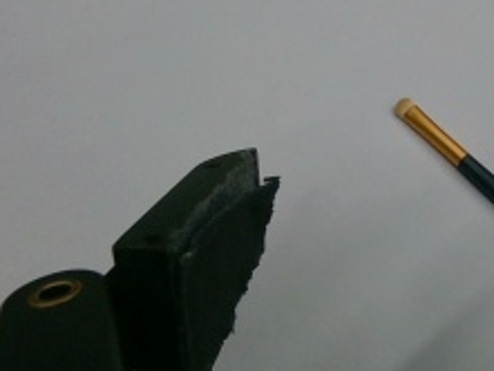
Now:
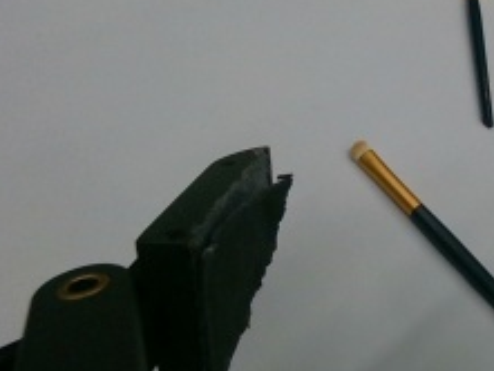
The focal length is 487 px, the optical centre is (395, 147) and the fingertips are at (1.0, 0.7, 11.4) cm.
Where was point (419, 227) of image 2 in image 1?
[469, 178]
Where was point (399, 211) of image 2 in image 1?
[446, 162]
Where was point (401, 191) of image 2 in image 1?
[447, 142]
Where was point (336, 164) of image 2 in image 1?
[381, 121]
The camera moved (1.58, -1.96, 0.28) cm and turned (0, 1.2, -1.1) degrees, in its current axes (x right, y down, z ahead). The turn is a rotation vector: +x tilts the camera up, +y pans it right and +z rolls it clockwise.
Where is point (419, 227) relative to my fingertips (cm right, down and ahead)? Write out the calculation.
Match in image 1: (469, 178)
Lens distortion: small
Without the rotation = (469, 178) rotated by (0, -1.2, 1.1) degrees = (458, 179)
Shift in y = 179 - 227 = -48 px
Pixels from centre = 179 - 147 = 32 px
Depth = (focal length * move down - pixels from centre * move ahead) / shift = (487 * (-1.96) - 32 * 0.28) / (-48) = (-954.52 - 8.96) / (-48) = -963.48 / (-48) = 20.1 cm
Right of the camera = (x - centre x) * depth / focal length = (419 - 395) * 20.1 / 487 = 1.0 cm
Down from the camera = (y - centre y) * depth / focal length = (227 - 147) * 20.1 / 487 = 3.3 cm
Offset = (right, down, depth) - fingertips = (1.0, 3.3, 20.1) - (1.0, 0.7, 11.4) = (0.0, 2.6, 8.7) cm
Would closing now pinch that exact spot? no
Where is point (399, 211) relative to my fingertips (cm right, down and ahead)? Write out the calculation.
Match in image 1: (446, 162)
Lens distortion: small
Without the rotation = (446, 162) rotated by (0, -1.2, 1.1) degrees = (435, 163)
Shift in y = 163 - 211 = -48 px
Pixels from centre = 163 - 147 = 16 px
Depth = (focal length * move down - pixels from centre * move ahead) / shift = (487 * (-1.96) - 16 * 0.28) / (-48) = (-954.52 - 4.48) / (-48) = -959 / (-48) = 20.0 cm
Right of the camera = (x - centre x) * depth / focal length = (399 - 395) * 20.0 / 487 = 0.2 cm
Down from the camera = (y - centre y) * depth / focal length = (211 - 147) * 20.0 / 487 = 2.6 cm
Offset = (right, down, depth) - fingertips = (0.2, 2.6, 20.0) - (1.0, 0.7, 11.4) = (-0.8, 1.9, 8.6) cm
Would closing now pinch that exact spot? no
